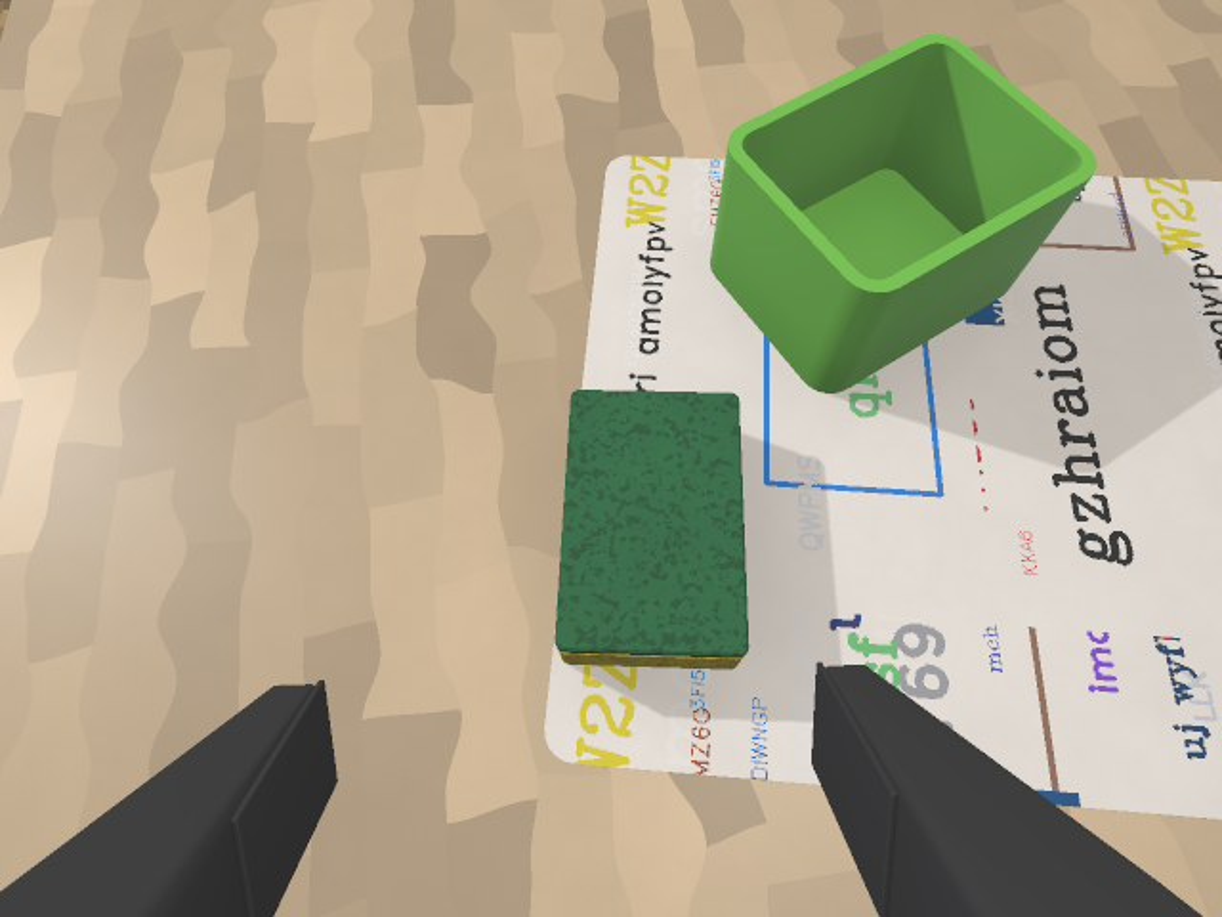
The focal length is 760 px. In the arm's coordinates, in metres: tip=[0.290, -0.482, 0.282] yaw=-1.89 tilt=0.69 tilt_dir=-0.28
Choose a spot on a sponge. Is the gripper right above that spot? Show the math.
Sponge: pixel (653, 532)
Going straight down, the gripper lands at: (608, 775)
Gap right in the image ≈ 0.021 m
Gap up in the image ≈ 0.088 m
Image right, in the arm's axes = (cos(yaw), sin(yaw)) = (cos(-1.89), sin(-1.89)) = (-0.314, -0.949)
Image up, in the arm's axes = (-sin(yaw), cos(yaw)) = (0.949, -0.314)
Move = gap right × image right + gap up × image up = 0.021 × (-0.314, -0.949) + 0.088 × (0.949, -0.314) = (0.077, -0.048) m
New position = tip + move = (0.290, -0.482) + (0.077, -0.048) = (0.367, -0.530) m
Length of the move = √(0.077² + (-0.048)²) = 0.091 m
Lined up (within 0.02 m)? 0.091 ≥ 0.02, so no
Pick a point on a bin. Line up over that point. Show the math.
Bin: pixel (888, 207)
Going straight down, the gripper lands at: (608, 775)
Gap right in the image ≈ 0.160 m
Gap up in the image ≈ 0.278 m
Image right, in the arm's axes = (cos(yaw), sin(yaw)) = (cos(-1.89), sin(-1.89)) = (-0.314, -0.949)
Image up, in the arm's axes = (-sin(yaw), cos(yaw)) = (0.949, -0.314)
Move = gap right × image right + gap up × image up = 0.160 × (-0.314, -0.949) + 0.278 × (0.949, -0.314) = (0.214, -0.239) m
New position = tip + move = (0.290, -0.482) + (0.214, -0.239) = (0.504, -0.721) m
Length of the move = √(0.214² + (-0.239)²) = 0.321 m
Lined up before the move (within 0.02 m)? 0.321 ≥ 0.02, so no
